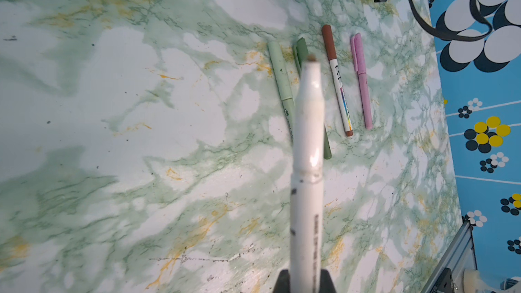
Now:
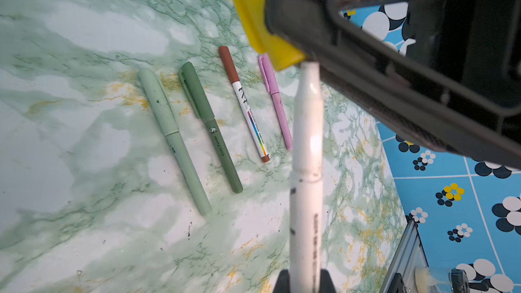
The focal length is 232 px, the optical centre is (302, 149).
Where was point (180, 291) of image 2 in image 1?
[283, 227]
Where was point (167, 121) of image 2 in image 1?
[285, 88]
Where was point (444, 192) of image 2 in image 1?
[512, 199]
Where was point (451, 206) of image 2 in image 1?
[517, 215]
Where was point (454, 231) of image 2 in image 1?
[516, 242]
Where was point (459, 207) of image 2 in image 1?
out of view
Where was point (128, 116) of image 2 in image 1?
[259, 80]
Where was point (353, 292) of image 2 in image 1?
[405, 272]
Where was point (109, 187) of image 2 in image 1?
[245, 134]
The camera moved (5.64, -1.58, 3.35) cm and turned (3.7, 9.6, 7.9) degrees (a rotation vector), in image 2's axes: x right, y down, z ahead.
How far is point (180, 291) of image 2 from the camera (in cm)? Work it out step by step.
Match in image 1: (283, 227)
Lens distortion: small, but non-square pixels can throw off triangulation
Estimated depth ≈ 19.7 cm
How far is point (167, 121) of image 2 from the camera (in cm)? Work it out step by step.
Match in image 1: (285, 88)
Lens distortion: small
Corrected for the turn = (285, 88) rotated by (-3.7, -9.6, -7.9) degrees = (238, 108)
Disparity in x = 238 − 167 = 71 px
Pixels from centre = 238 − 302 = -64 px
Depth = (focal length × move right − pixels from centre × move ahead) ÷ disparity = (232 × 5.64 − (-64) × 3.35) ÷ 71 = (1308.48 − (-214.4)) ÷ 71 = 1522.88 ÷ 71 = 21.4 cm
